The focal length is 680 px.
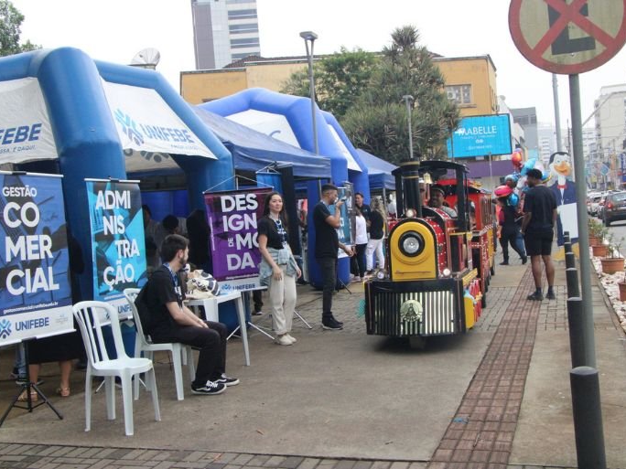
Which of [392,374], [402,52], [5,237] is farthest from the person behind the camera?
[402,52]

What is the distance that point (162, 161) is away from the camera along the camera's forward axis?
1137 centimetres

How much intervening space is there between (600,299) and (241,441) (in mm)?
7710

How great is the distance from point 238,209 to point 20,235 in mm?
3259

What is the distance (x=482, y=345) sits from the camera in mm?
7839

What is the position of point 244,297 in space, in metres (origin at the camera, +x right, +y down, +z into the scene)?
(-0.96, 0.89, 9.49)

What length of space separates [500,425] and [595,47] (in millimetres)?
2729

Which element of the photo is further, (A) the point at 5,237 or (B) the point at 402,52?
(B) the point at 402,52

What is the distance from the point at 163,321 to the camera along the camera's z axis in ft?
19.7

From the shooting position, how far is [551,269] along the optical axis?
34.4 ft

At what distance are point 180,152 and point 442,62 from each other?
46.8 metres

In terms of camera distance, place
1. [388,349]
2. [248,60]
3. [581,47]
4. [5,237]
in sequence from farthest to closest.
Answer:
[248,60]
[388,349]
[5,237]
[581,47]

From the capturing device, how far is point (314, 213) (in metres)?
9.27

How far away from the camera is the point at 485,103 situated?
53112mm

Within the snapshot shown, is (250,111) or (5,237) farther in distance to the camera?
(250,111)

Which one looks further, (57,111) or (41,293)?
(57,111)

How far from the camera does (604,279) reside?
1308 centimetres

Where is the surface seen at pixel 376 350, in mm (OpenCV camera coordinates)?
(737, 1348, 7854)

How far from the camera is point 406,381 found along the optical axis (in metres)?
6.37

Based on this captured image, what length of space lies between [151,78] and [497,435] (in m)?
6.36

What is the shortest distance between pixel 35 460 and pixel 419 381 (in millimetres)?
3368

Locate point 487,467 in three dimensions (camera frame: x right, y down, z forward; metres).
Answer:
(1.08, 1.45, 4.21)

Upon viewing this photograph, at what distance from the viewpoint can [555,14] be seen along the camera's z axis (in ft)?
12.7
